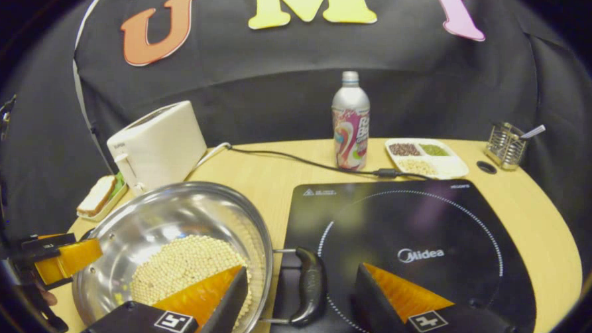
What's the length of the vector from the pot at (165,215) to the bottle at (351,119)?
Estimated: 33.2cm.
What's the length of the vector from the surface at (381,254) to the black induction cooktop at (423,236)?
Estimated: 5.5cm.
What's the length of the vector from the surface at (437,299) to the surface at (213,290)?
Estimated: 12.6cm.
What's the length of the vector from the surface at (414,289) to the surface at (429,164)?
Estimated: 34.5cm.
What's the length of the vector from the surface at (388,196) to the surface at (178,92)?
Estimated: 66.4cm.
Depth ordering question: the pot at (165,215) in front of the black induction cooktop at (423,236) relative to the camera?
Nope.
